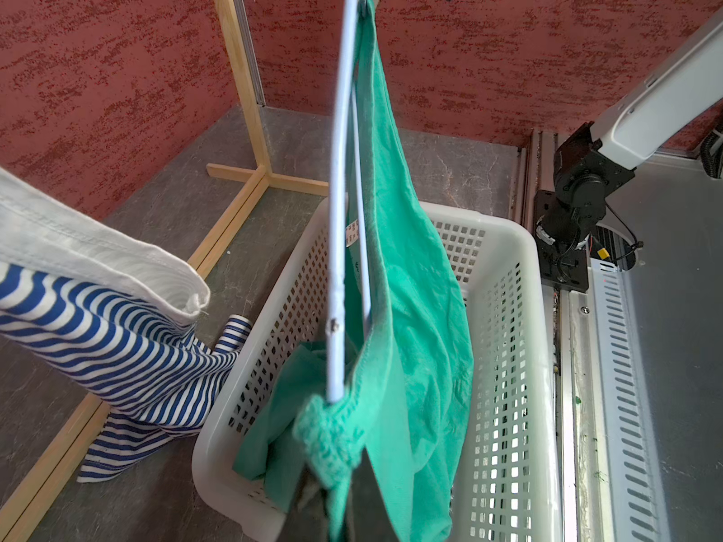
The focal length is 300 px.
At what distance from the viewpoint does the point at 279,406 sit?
0.869 ft

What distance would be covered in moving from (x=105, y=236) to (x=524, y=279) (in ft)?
1.19

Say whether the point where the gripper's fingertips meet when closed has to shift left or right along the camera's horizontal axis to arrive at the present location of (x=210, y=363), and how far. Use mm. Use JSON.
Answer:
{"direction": "left", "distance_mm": 109}

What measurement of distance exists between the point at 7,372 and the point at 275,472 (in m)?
0.42

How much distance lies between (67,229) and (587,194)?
49.7cm

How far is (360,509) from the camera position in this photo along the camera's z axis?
0.210 feet

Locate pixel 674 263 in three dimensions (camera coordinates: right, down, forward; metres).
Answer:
(0.456, -0.011, 0.489)

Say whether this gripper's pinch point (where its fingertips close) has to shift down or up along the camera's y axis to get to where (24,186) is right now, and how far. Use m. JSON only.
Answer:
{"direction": "up", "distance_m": 0.080}

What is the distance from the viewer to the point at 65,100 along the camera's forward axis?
1.464 ft

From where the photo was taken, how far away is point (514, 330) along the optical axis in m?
0.33

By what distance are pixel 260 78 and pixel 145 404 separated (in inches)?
35.06

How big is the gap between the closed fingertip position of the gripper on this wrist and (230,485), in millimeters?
196

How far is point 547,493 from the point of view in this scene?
0.23 metres

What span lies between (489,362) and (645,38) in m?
0.61

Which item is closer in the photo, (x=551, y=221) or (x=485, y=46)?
(x=551, y=221)

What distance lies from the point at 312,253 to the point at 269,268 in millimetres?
130

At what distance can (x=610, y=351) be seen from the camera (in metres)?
0.40

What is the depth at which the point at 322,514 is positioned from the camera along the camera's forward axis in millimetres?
64

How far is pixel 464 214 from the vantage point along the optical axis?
39.3 cm

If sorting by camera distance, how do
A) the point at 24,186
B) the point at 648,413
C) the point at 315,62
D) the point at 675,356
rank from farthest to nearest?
the point at 315,62 > the point at 675,356 > the point at 648,413 > the point at 24,186

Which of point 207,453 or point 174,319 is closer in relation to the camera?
point 174,319

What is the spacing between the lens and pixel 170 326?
174 millimetres

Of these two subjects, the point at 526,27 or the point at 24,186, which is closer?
the point at 24,186

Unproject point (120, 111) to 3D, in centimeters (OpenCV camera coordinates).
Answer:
(-45.2, -28.0, 52.8)

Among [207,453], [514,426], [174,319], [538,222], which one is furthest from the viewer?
[538,222]

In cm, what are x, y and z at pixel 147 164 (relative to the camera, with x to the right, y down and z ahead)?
(-45.6, -21.2, 60.7)

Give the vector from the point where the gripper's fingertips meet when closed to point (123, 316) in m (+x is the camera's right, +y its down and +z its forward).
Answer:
(-0.116, -0.028, 0.053)
